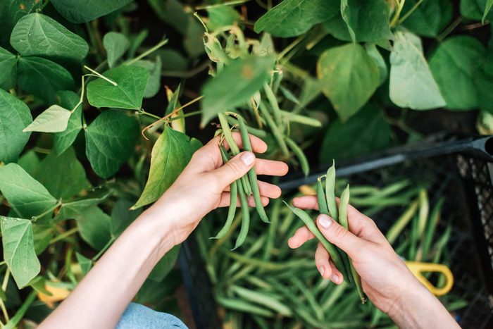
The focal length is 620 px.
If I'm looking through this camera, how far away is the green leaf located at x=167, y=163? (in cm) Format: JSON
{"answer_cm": 62.0}
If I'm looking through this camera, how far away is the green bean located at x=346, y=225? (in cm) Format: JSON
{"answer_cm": 64.1}
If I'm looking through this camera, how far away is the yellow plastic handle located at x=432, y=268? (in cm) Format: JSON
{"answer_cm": 83.4}
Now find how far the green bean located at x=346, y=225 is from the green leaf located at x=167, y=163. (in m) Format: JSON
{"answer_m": 0.194}
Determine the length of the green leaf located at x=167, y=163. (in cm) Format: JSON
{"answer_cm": 8.9}
